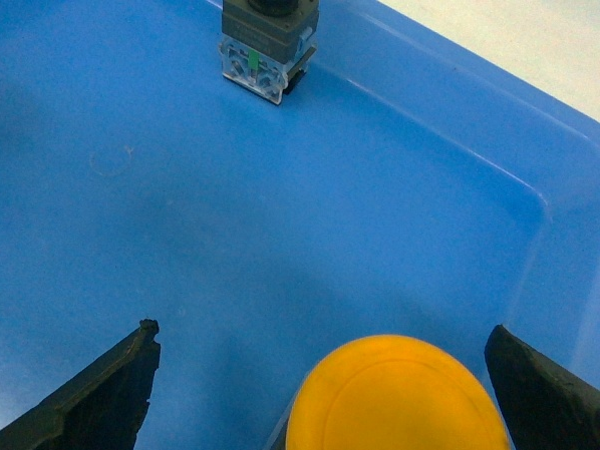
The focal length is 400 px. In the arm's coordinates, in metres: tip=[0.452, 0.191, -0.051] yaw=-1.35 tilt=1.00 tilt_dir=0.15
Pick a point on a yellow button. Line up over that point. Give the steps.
Yellow button: pixel (399, 411)
Going straight down, the gripper lands at: (296, 370)
Gap right in the picture ≈ 0.008 m
Gap up in the picture ≈ -0.019 m
Picture right, in the arm's axes = (cos(yaw), sin(yaw)) = (cos(-1.35), sin(-1.35)) = (0.219, -0.976)
Picture up, in the arm's axes = (-sin(yaw), cos(yaw)) = (0.976, 0.219)
Move = gap right × picture right + gap up × picture up = 0.008 × (0.219, -0.976) + (-0.019) × (0.976, 0.219) = (-0.017, -0.012) m
New position = tip + move = (0.452, 0.191) + (-0.017, -0.012) = (0.435, 0.179) m
Distance to move = √((-0.017)² + (-0.012)²) = 0.021 m
Already lined up (within 0.02 m)? 0.021 ≥ 0.02, so no
